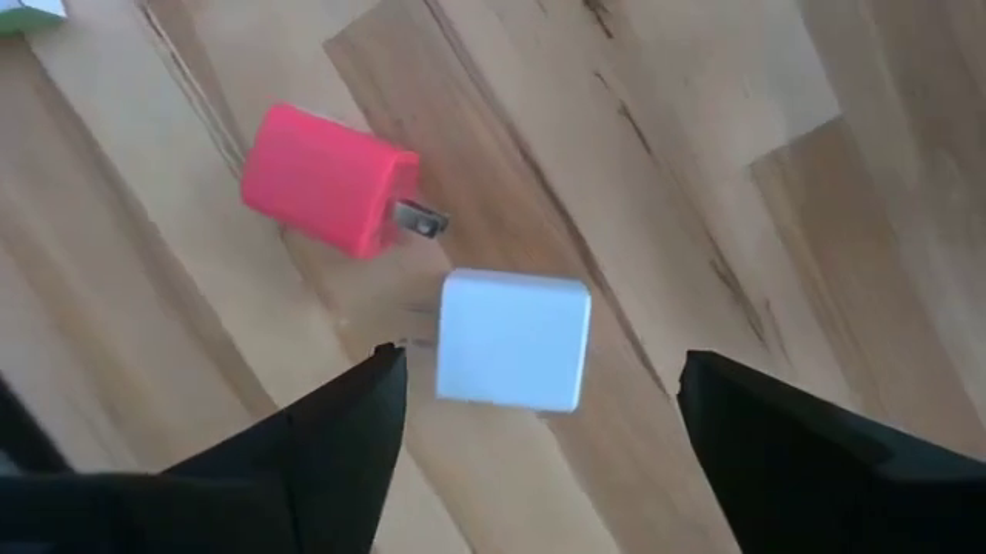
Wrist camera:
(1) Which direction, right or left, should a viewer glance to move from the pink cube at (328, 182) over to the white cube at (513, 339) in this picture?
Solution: right
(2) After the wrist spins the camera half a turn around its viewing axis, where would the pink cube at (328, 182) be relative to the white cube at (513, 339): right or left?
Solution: right
